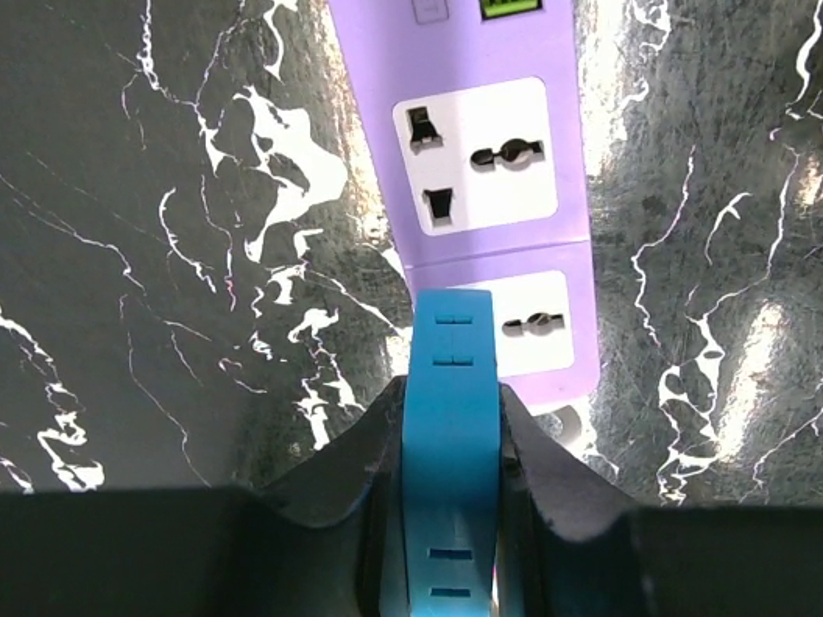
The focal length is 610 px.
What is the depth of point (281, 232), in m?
0.195
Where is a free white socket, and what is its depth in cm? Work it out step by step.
Pixel: (473, 119)
Endpoints: (407, 172), (551, 144)
Span in pixels = sqrt((551 - 407)^2 + (172 - 144)^2) = 147 px
Physical span: about 3.3 cm
Distance = focal length * physical span / span in pixels = 610 * 3.3 / 147 = 13.7 cm
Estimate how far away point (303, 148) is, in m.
0.176
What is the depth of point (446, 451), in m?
0.096
